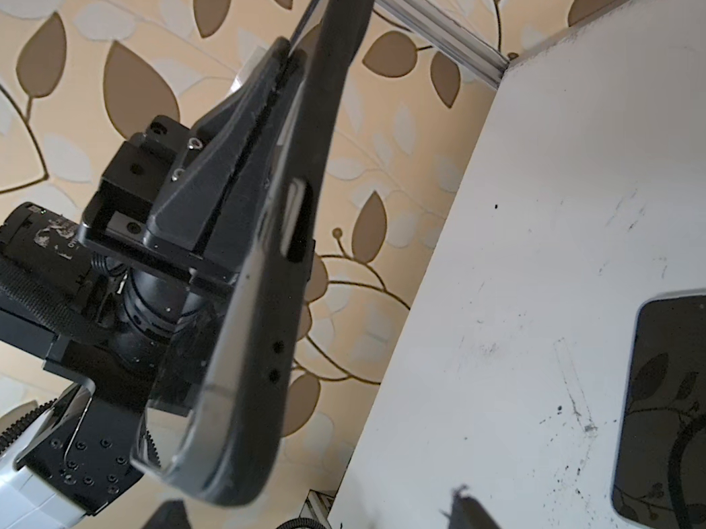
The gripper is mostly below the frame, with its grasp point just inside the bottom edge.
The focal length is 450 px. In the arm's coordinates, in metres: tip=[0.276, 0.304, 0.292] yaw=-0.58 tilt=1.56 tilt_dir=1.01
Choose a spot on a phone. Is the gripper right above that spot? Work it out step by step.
Phone: pixel (680, 483)
Where the gripper would land: right of the picture
Offset right in the picture ≈ -0.017 m
Offset up in the picture ≈ 0.125 m
Picture right, in the arm's axes = (cos(yaw), sin(yaw)) = (cos(-0.58), sin(-0.58)) = (0.836, -0.548)
Picture up, in the arm's axes = (-sin(yaw), cos(yaw)) = (0.548, 0.836)
Move = offset right * picture right + offset up * picture up = -0.017 * (0.836, -0.548) + 0.125 * (0.548, 0.836) = (0.054, 0.114) m
Goal = tip + move = (0.276, 0.304) + (0.054, 0.114) = (0.330, 0.418) m
Distance to move = sqrt(0.054^2 + 0.114^2) = 0.126 m
Lined up (within 0.02 m)? 0.126 >= 0.02, so no
